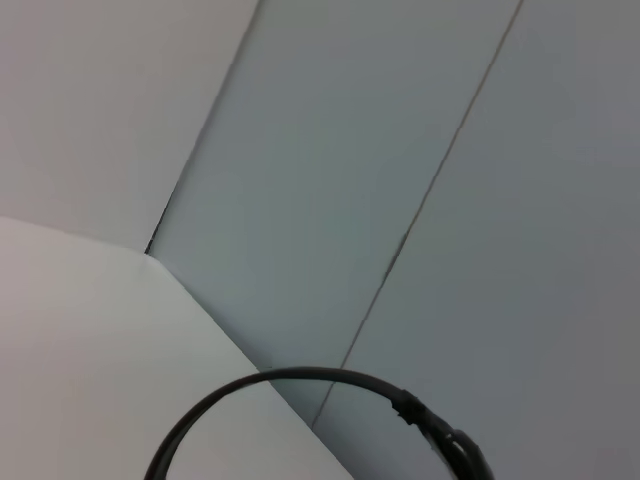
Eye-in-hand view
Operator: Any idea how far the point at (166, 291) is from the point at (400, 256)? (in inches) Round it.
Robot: Straight line: 13 inches.
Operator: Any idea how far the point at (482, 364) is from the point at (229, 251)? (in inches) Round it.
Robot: Straight line: 14 inches.
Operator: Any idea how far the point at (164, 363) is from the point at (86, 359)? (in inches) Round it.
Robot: Straight line: 3 inches.
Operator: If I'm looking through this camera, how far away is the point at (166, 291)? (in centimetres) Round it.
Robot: It's about 74 centimetres away.
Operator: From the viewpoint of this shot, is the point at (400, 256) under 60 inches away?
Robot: Yes.
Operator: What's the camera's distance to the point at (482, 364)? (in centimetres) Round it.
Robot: Its depth is about 48 centimetres.
